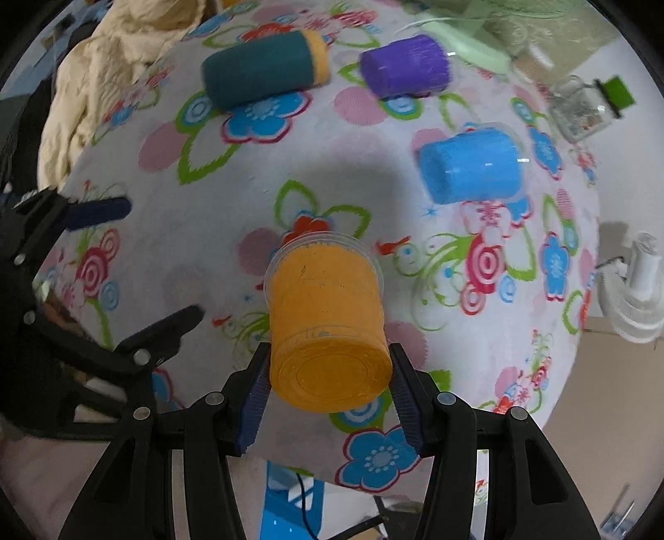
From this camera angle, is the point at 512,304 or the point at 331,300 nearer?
the point at 331,300

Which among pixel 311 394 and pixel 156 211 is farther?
pixel 156 211

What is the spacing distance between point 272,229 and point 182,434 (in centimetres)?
15.9

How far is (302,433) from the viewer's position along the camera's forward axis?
189mm

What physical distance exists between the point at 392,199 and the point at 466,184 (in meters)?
0.064

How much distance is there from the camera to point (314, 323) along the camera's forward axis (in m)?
0.097

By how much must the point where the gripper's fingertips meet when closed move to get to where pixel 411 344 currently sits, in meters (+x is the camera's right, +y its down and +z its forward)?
(0.066, 0.013, 0.070)

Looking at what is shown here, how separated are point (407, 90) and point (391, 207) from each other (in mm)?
125

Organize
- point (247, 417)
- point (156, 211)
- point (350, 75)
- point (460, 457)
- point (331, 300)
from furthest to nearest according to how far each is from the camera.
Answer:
point (350, 75) → point (156, 211) → point (331, 300) → point (247, 417) → point (460, 457)

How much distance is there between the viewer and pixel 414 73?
16.1cm

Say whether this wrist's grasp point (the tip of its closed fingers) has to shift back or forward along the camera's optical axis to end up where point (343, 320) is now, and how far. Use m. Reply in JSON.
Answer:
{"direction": "back", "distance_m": 0.032}

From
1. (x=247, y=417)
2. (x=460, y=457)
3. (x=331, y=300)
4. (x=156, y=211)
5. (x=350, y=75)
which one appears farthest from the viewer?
(x=350, y=75)

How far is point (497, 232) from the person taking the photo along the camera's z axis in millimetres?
211

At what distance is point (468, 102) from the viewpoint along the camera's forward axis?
21.6cm

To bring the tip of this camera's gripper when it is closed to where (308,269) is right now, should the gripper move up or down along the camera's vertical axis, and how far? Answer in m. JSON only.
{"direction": "up", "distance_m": 0.043}

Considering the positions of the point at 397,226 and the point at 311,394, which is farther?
the point at 397,226

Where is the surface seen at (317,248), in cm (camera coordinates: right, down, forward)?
(-0.6, -1.9, 13.1)

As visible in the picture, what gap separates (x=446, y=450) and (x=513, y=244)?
0.242 m

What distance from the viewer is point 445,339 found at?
20.3 cm

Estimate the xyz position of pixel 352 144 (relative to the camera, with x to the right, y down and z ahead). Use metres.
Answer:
(0.020, -0.122, 0.200)

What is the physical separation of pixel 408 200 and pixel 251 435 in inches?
7.95

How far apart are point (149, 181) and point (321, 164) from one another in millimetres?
164

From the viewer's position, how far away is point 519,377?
0.211 meters

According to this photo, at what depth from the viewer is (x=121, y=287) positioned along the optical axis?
0.579 feet

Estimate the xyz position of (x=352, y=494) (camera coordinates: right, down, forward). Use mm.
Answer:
(98, 916, 836)

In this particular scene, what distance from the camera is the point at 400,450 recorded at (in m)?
0.197

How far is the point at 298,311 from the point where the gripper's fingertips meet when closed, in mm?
39
